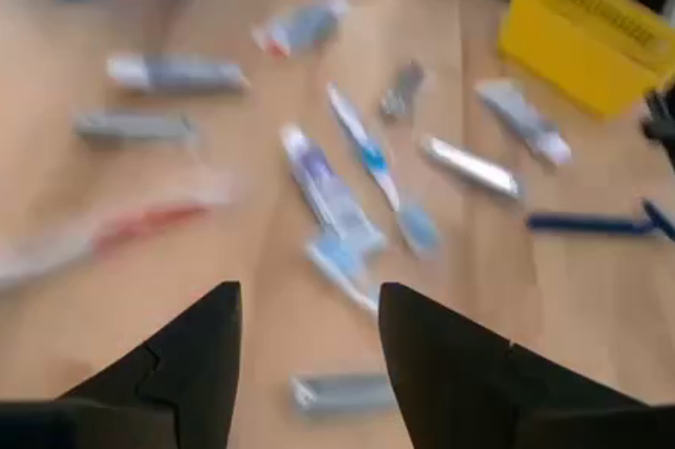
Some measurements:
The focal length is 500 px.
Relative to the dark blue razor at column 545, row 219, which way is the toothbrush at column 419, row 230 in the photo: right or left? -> Left
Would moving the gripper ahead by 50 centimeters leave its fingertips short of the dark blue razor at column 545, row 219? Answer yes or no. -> No
